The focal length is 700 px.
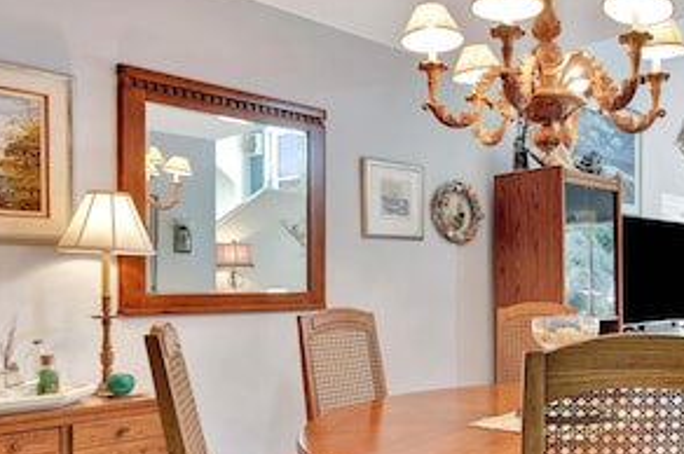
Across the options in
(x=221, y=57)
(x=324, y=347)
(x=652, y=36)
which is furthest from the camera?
(x=221, y=57)

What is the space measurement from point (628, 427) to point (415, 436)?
31.8 inches

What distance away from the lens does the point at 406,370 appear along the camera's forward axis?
11.7 ft

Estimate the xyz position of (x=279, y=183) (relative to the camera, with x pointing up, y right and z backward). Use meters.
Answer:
(0.18, -0.24, -3.25)

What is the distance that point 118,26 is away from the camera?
2.93 m

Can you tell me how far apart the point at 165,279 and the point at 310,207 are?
0.72m

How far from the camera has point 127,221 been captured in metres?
2.55

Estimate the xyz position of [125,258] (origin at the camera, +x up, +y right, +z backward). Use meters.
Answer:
(-0.13, -0.77, -2.86)

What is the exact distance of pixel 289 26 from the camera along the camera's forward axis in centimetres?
338

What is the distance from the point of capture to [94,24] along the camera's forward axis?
2.88m

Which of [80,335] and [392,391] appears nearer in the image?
[80,335]

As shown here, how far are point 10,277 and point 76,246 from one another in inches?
11.9

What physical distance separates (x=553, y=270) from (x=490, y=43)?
1.30m

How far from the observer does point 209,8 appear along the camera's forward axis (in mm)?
3159

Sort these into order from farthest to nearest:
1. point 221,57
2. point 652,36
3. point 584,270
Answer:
point 584,270
point 221,57
point 652,36

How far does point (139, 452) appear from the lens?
7.77 ft

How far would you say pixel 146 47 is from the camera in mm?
2988

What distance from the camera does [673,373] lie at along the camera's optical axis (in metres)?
0.92

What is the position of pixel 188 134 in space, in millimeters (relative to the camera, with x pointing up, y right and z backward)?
(353, -572, -3043)

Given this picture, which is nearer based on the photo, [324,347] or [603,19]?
[324,347]

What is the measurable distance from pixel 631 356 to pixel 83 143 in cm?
233

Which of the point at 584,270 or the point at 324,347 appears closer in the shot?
the point at 324,347

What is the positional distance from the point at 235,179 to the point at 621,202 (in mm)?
2591
